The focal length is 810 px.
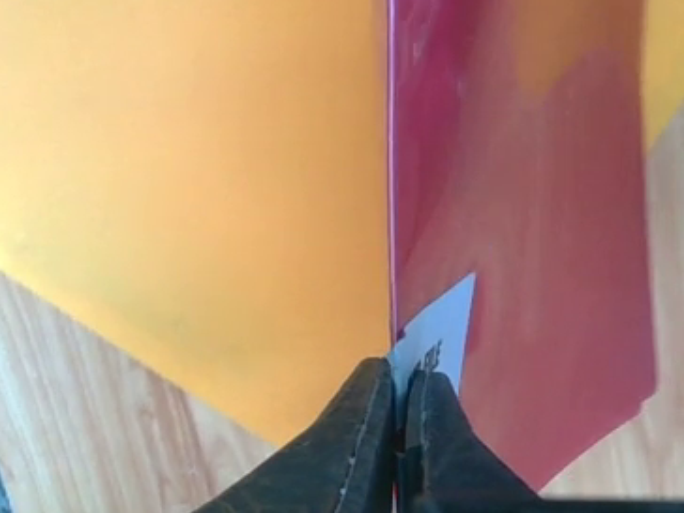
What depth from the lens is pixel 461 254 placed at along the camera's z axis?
16.6cm

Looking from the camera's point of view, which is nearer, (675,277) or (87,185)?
(87,185)

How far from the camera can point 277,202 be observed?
0.303 metres

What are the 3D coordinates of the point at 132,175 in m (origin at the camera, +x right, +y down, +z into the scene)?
(-0.072, -0.028, 0.291)

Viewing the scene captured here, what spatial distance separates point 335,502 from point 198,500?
246 mm

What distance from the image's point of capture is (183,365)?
0.986 ft

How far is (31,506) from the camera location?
0.305 m

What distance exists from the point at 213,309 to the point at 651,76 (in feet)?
0.671

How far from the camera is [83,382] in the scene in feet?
0.996

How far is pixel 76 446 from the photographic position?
0.305 m

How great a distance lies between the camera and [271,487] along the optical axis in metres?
0.088

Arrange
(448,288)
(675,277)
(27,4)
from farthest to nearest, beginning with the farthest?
(675,277)
(27,4)
(448,288)

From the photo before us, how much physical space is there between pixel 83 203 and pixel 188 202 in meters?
0.035

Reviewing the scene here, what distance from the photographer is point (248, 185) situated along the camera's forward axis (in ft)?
0.984

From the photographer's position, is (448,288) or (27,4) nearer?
(448,288)

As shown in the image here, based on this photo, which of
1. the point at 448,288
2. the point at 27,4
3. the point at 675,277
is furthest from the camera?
the point at 675,277

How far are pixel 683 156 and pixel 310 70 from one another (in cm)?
16.6

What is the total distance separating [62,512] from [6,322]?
7.3 cm

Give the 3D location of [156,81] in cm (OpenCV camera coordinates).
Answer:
(-6.3, -6.0, 29.0)

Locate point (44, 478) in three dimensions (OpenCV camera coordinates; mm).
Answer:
(-107, 81, 304)

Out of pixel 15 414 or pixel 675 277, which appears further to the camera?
pixel 675 277

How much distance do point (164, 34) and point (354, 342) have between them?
0.130 metres

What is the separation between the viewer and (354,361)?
0.315 metres
